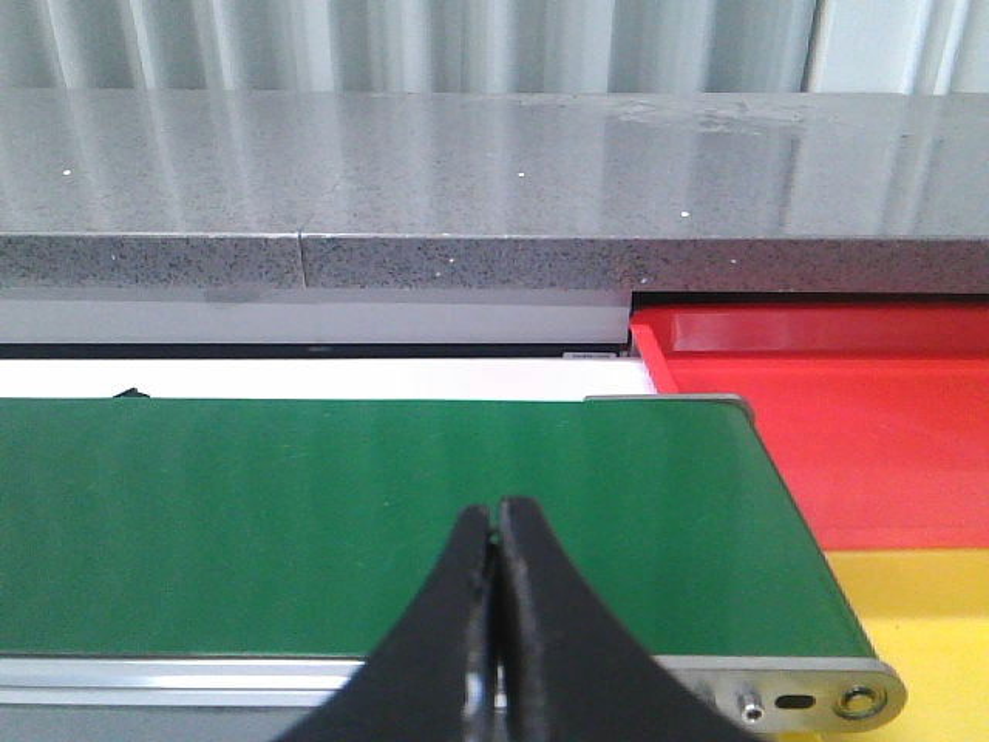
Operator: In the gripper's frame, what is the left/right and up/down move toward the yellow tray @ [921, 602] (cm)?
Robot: 18.2 cm to the right and 14.6 cm down.
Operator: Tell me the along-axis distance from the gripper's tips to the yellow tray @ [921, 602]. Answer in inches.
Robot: 6.9 in.
